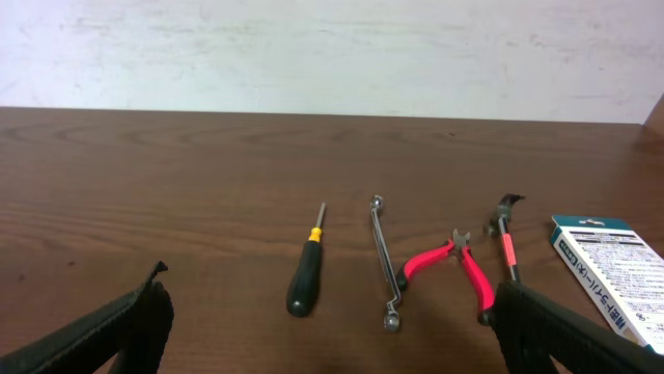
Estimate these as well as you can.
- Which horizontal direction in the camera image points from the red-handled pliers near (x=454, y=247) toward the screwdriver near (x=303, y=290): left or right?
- Left.
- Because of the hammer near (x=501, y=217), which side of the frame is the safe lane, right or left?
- Left.
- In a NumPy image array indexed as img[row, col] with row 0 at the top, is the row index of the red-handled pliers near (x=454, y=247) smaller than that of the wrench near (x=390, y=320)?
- Yes.
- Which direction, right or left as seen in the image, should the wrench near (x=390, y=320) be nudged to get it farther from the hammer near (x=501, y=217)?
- Left.
